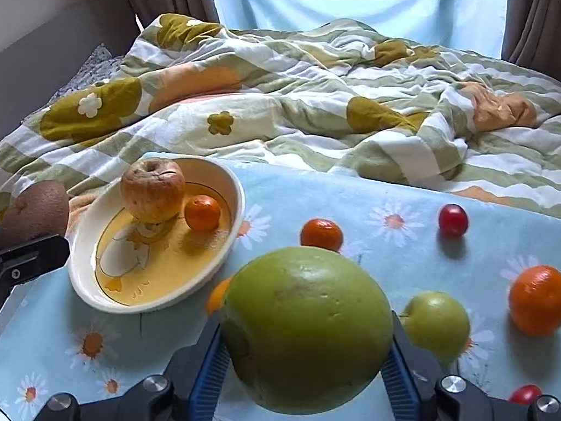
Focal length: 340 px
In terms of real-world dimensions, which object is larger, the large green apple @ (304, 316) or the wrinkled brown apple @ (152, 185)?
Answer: The wrinkled brown apple.
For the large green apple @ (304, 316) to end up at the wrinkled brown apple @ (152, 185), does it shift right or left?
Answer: Left.
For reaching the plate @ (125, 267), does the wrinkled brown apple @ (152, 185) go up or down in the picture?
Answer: Down.
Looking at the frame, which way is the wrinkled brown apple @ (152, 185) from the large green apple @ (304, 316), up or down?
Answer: Up.
